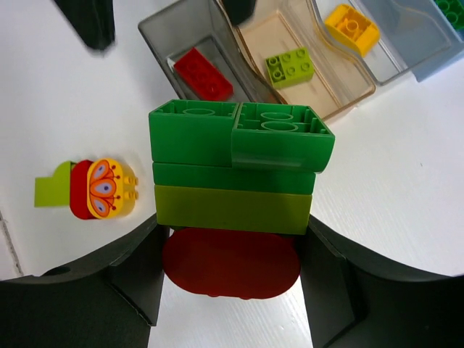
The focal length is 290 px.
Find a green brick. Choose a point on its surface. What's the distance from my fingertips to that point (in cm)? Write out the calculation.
Where the fingertips would meet: at (231, 219), depth ~ 14.9 cm
Green brick: at (291, 68), depth ~ 30.8 cm
Ahead = object depth - fingertip depth = 30.8 - 14.9 = 15.9 cm
Right of the fingertips ~ 6.1 cm
Down from the fingertips ~ -14.0 cm
Distance = sqrt(ahead**2 + right**2 + down**2) = sqrt(15.9**2 + 6.1**2 + (-14.0)**2) = 22.0 cm
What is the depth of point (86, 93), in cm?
34.0
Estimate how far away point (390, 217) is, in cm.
30.5
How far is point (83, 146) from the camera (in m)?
0.332
